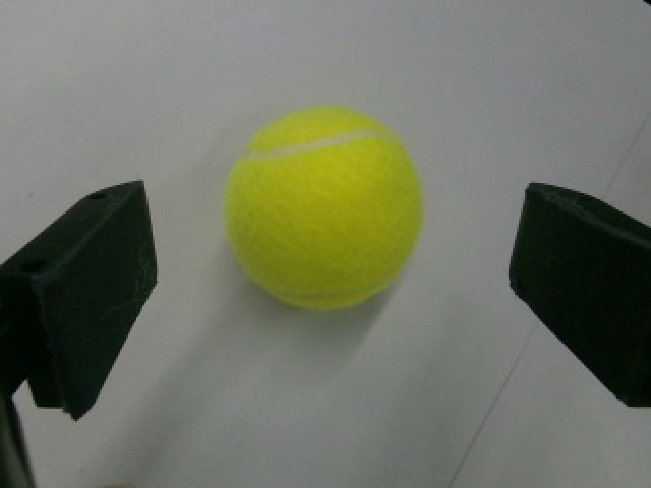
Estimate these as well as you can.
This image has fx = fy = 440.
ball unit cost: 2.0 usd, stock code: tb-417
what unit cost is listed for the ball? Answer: 2.0 usd
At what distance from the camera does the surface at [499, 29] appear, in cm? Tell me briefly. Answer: The depth at the surface at [499, 29] is 26.3cm.
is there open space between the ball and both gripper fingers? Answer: yes, there's a clear gap on both sides.
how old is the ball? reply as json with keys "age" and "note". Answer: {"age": null, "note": "can't tell the ball's age from a photo"}
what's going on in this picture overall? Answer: a bright yellow-green tennis ball is sitting on a pale, whitish surface. two dark gripper fingers come in from the left and right, with the ball between them but not touched. a thin line runs across the surface on the right side.
